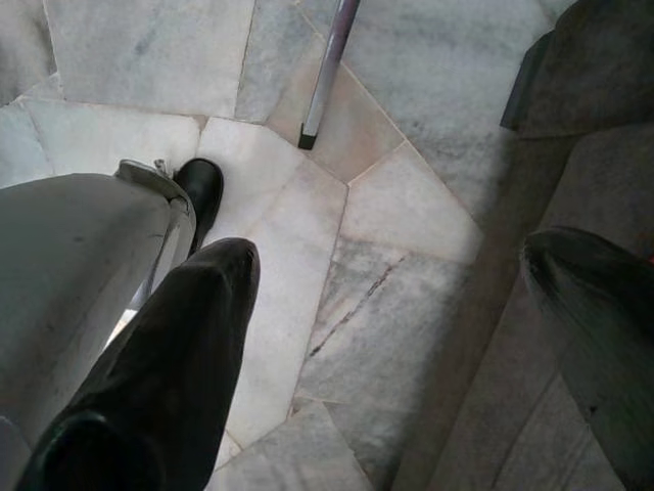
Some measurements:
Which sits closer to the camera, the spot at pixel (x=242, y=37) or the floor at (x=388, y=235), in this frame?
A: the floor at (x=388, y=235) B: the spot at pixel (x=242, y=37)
B
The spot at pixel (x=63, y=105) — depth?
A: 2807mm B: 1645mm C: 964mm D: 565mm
D
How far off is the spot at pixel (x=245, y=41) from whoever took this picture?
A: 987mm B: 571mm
B
